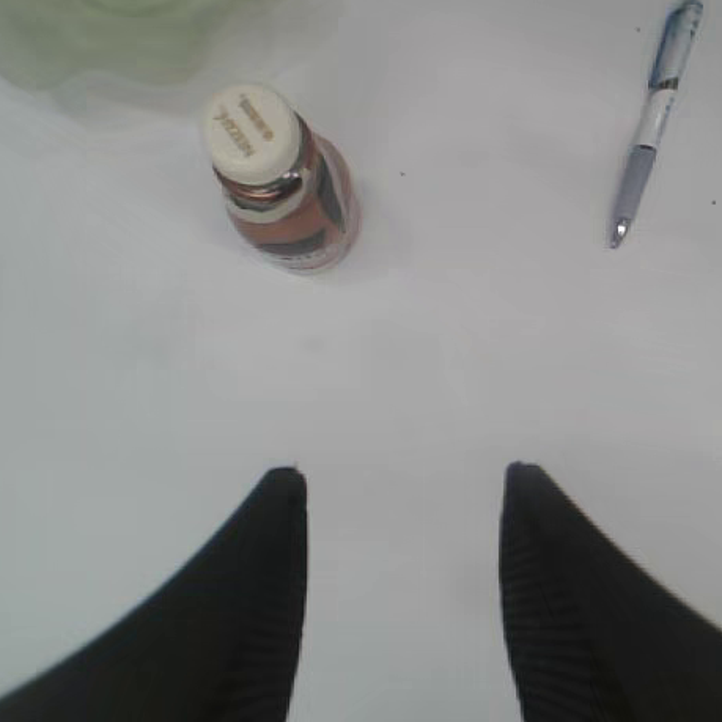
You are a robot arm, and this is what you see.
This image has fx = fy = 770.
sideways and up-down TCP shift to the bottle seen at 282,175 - 41 mm left / 22 mm up.
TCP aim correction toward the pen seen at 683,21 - 152 mm right / 71 mm up.
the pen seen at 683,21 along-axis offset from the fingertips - 343 mm.
